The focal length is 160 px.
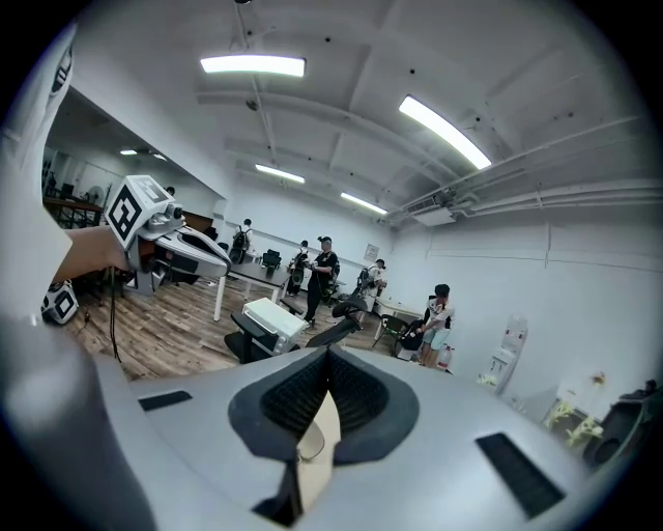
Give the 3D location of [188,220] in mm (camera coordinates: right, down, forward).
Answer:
(-4216, -1415, 3548)

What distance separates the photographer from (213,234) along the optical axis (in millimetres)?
3761

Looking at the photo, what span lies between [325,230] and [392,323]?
3060mm

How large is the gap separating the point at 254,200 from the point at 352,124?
3279mm

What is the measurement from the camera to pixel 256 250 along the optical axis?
418.5 centimetres

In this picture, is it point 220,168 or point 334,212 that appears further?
point 334,212

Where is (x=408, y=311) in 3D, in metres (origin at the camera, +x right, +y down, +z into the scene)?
(1.496, 0.837, 2.808)

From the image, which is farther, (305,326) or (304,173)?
(304,173)

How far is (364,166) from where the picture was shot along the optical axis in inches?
111.41

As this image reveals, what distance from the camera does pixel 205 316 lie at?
5.372ft

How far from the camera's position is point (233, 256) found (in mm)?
3396

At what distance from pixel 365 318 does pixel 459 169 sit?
3837 mm

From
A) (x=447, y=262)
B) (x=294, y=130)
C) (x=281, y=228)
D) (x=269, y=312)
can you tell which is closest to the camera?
(x=269, y=312)

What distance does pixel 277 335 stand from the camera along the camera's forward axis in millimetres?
956

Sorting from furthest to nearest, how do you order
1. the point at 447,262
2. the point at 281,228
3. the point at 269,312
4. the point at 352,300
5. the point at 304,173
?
the point at 281,228 > the point at 304,173 > the point at 447,262 > the point at 269,312 > the point at 352,300

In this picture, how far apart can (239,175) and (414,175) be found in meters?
4.544

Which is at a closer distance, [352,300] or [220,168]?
[352,300]

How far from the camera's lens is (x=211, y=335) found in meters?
1.393

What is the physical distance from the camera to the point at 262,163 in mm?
3176

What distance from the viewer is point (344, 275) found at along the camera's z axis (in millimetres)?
4719

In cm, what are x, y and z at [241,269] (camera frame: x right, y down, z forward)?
(-115.6, 0.8, 186.4)

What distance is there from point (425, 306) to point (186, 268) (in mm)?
3599

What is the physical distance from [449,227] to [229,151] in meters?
5.292
